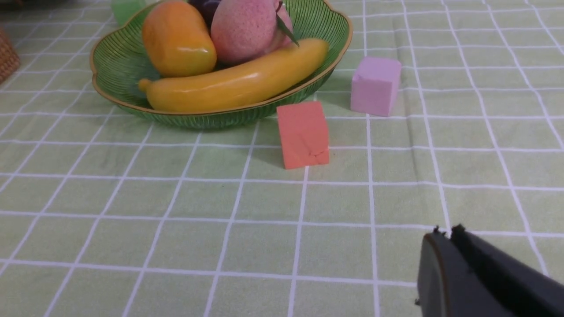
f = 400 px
depth reading for the spot at pixel x=111, y=122: 375 millimeters
nearer of the spot at pixel x=175, y=302 and the plate at pixel x=123, y=66: the spot at pixel x=175, y=302
the spot at pixel x=373, y=81 distance to camera: 331 millimeters
nearest pick (the spot at pixel x=294, y=62, the spot at pixel x=393, y=166): the spot at pixel x=393, y=166
line length the spot at pixel x=373, y=81 to the plate at pixel x=123, y=66: 250 millimeters
proximity winner the spot at pixel x=54, y=72 vs the spot at pixel x=486, y=147: the spot at pixel x=486, y=147
